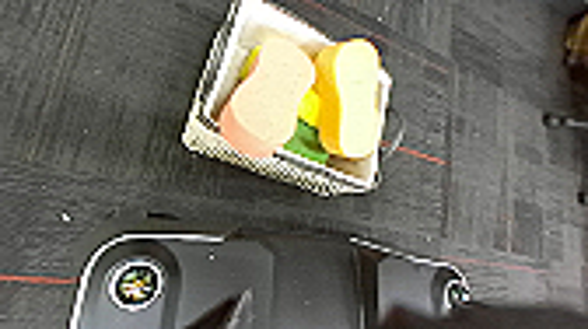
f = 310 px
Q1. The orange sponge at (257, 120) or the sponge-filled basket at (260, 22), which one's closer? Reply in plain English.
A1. The nearer one is the orange sponge.

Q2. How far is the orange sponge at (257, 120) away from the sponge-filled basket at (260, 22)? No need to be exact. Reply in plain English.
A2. Straight line: 0.26 metres.

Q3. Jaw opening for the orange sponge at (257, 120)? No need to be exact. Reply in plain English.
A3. About 0.10 metres across.

